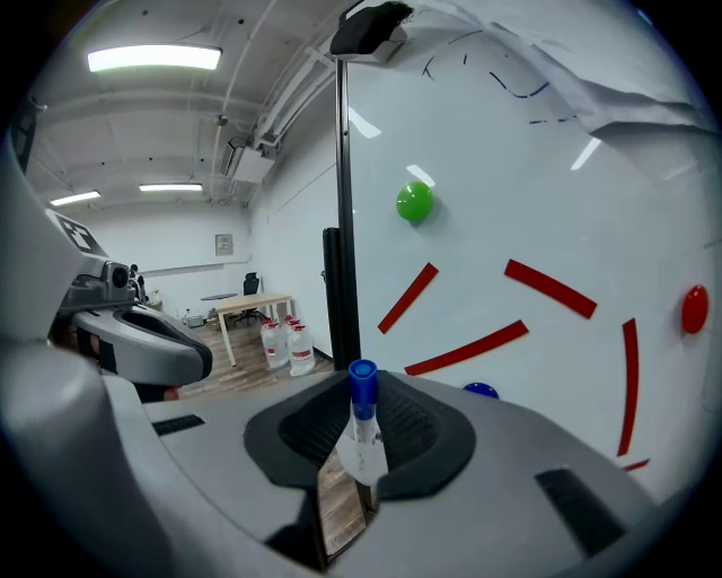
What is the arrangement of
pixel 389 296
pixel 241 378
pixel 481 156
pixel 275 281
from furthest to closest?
pixel 275 281 > pixel 241 378 > pixel 389 296 > pixel 481 156

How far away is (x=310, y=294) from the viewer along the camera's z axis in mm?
2004

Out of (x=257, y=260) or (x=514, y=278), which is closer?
(x=514, y=278)

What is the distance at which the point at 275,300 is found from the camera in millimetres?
2275

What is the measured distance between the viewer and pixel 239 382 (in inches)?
59.98

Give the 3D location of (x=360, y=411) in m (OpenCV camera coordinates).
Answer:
(-0.002, 0.084, 0.101)

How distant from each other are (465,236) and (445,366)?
0.323 feet

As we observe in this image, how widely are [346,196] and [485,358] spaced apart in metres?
0.192

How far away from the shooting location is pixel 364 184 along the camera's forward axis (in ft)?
0.496

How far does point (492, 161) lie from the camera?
7.9cm

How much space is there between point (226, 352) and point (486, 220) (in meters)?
3.181

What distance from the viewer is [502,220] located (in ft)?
0.275

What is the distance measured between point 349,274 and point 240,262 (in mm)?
4828

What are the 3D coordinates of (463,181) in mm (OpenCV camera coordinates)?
(67, -72, 95)

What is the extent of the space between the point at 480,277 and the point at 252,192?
4.912 m

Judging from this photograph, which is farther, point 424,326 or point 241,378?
point 241,378

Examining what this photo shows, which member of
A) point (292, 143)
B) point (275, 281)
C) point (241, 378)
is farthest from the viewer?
point (275, 281)

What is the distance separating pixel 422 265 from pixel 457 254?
27 millimetres

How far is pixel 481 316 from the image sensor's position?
0.100m

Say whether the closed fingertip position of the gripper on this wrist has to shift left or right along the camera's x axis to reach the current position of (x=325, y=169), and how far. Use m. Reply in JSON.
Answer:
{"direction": "left", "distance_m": 0.394}

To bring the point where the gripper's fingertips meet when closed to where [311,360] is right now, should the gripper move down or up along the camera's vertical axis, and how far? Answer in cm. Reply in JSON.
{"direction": "down", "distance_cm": 80.0}

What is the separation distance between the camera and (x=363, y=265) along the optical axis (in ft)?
0.545

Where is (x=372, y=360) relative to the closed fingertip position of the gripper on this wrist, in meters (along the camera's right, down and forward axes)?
(0.017, 0.026, 0.068)

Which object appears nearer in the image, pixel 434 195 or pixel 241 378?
pixel 434 195

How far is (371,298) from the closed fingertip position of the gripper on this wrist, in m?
0.073

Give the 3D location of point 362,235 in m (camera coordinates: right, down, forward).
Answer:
(-0.001, -0.051, 0.162)

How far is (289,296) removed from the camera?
94.95 inches
